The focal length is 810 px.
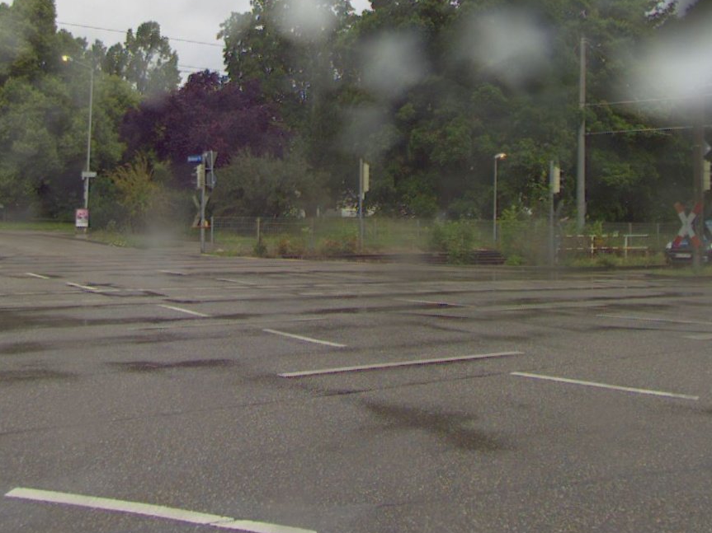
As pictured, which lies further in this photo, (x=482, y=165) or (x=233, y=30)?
(x=233, y=30)

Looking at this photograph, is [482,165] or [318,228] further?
[482,165]

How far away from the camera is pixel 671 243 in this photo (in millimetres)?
31212

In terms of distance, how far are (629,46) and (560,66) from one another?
6.96m

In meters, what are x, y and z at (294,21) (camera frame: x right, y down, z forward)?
(-5.21, -19.90, 67.86)

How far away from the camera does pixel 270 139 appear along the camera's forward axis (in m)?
46.0

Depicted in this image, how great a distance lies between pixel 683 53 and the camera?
181ft

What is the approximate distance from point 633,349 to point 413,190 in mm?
38877

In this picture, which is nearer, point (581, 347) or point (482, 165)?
point (581, 347)

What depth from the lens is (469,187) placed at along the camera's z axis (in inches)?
1855

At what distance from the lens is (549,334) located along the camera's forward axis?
400 inches

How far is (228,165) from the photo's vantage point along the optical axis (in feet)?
131

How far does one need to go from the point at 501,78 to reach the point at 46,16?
1228 inches

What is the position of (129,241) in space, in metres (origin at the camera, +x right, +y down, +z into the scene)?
(-9.08, -0.90, 31.77)

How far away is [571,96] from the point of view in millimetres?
48046

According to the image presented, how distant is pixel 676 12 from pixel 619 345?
187 ft

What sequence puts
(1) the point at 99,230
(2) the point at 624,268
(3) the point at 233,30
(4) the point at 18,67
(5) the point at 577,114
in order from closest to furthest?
(2) the point at 624,268, (1) the point at 99,230, (5) the point at 577,114, (4) the point at 18,67, (3) the point at 233,30

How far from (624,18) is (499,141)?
43.6 ft

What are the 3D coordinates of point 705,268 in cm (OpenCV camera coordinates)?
(970, -6, 2578)

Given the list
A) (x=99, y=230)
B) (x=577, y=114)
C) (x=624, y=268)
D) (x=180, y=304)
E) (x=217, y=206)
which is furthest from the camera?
(x=577, y=114)

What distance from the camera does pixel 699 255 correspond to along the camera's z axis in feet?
86.2

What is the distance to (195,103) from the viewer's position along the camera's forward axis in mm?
46592

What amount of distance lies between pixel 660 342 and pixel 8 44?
51416 millimetres
